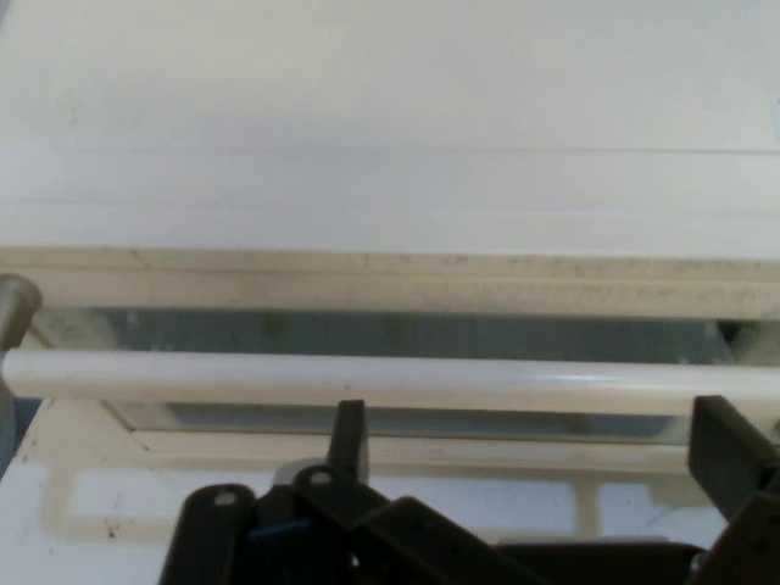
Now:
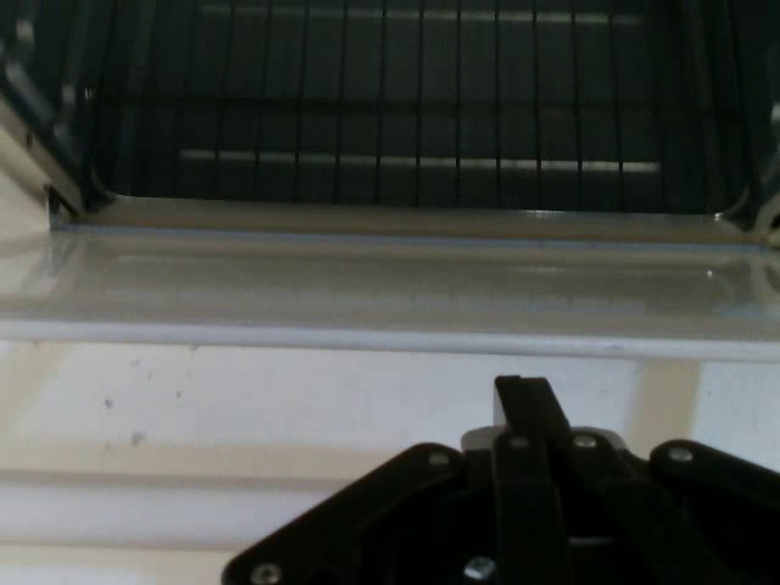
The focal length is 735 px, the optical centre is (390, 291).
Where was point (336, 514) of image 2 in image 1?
on the gripper
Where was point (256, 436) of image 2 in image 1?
out of view
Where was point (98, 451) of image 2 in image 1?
out of view
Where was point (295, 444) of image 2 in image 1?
out of view
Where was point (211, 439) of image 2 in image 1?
out of view
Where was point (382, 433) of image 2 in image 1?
out of view
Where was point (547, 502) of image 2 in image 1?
on the gripper
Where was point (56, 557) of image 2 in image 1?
out of view
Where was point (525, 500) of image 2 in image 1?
on the gripper
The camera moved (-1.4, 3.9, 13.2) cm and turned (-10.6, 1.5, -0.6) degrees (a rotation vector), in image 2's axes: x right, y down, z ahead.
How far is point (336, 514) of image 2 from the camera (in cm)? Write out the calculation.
In image 1: it moves with the camera, so can't triangulate
Estimated depth ≈ 11.5 cm
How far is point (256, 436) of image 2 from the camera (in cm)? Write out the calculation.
In image 1: out of view, so can't triangulate
Estimated depth ≈ 43.3 cm
